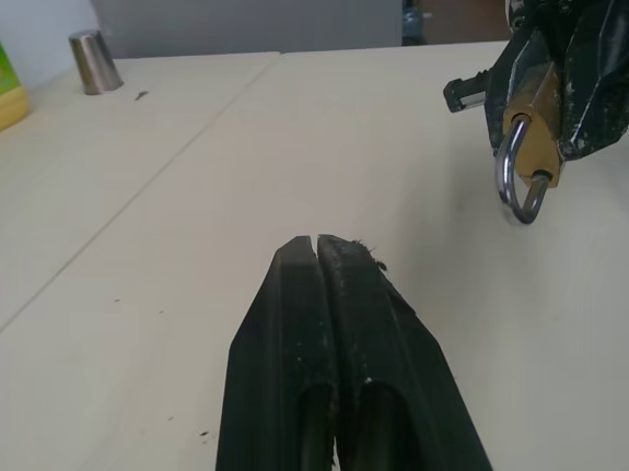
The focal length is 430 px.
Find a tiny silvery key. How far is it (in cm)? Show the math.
Position in the image: (100, 77)
Opposite edges: (86, 29), (105, 91)
Size in pixels = sqrt((105 - 86)^2 + (91 - 29)^2) = 65 px
Physical size: about 7.9 cm
Distance from the camera = focal length * physical size / size in pixels = 430 * 7.9 / 65 = 52.3 cm
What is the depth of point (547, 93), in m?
0.120
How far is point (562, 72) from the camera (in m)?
0.126
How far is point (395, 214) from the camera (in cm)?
28.5
